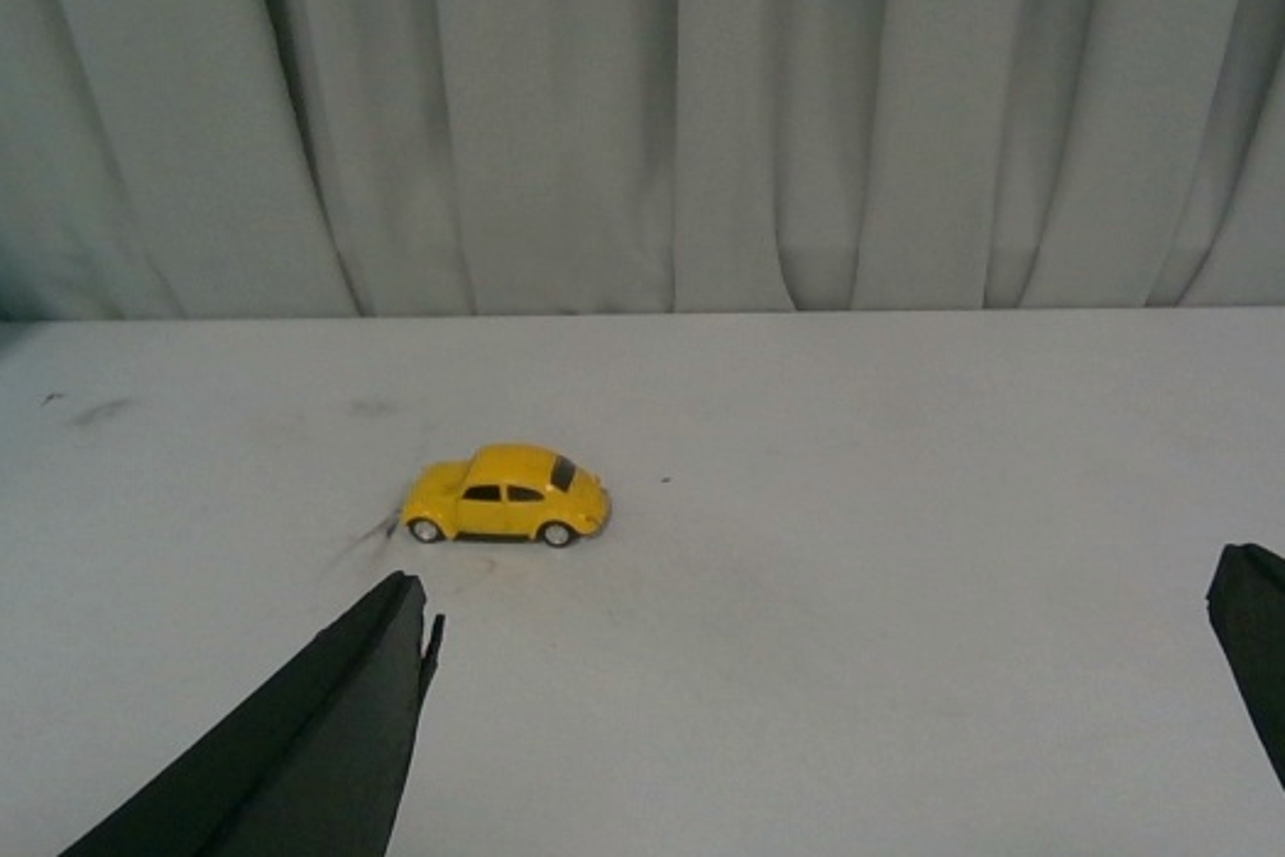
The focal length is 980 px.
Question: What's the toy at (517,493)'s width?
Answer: About 4.6 cm

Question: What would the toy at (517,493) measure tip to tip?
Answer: About 9.7 cm

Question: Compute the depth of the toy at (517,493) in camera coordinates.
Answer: About 45.9 cm

